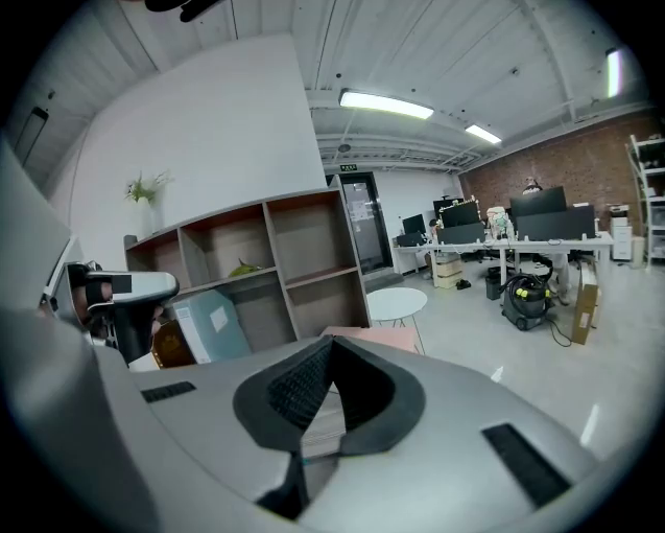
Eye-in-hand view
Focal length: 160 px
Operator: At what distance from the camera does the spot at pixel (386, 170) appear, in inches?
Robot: Approximately 128.0 in.
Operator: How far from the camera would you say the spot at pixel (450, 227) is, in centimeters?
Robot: Approximately 187.4 cm.
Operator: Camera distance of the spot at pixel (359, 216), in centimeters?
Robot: Approximately 345.7 cm.
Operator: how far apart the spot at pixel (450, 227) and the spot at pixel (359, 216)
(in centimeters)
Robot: Approximately 198.8 cm.
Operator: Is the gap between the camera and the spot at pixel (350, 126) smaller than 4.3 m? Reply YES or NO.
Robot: YES.
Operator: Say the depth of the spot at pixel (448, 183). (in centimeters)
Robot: Approximately 357.5 cm.
